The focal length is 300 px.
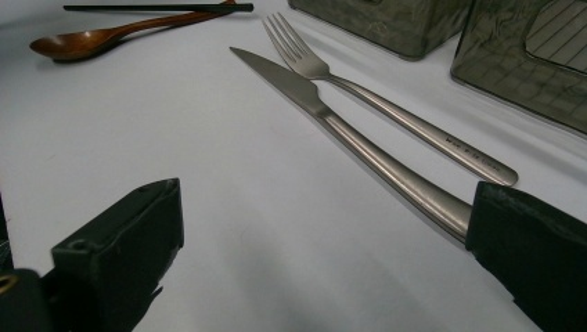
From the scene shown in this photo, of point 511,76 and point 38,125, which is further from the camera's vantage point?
point 38,125

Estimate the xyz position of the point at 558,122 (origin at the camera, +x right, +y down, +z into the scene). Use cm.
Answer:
(14.5, -2.4, 16.3)

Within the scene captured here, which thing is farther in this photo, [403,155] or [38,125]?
[38,125]

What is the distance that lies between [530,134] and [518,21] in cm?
5.9

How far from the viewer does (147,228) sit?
0.069 metres

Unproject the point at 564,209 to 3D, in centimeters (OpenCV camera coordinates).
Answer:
(12.1, 1.9, 13.3)

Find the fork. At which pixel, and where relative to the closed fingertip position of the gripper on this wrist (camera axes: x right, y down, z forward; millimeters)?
[388,104], offset (50, -44, 73)

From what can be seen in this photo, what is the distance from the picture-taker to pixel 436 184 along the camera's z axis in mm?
149

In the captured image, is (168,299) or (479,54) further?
(479,54)

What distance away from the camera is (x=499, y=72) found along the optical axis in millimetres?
172

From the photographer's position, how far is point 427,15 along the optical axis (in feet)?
0.626

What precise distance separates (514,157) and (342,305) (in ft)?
0.383

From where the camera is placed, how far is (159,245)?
0.074 meters

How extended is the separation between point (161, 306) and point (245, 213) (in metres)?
0.054

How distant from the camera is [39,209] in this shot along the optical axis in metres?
0.171

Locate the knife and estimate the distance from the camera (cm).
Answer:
[346,125], 17.9 cm

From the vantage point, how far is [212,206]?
0.516ft

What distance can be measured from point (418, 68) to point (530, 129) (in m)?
0.077

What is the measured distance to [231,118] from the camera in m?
0.198
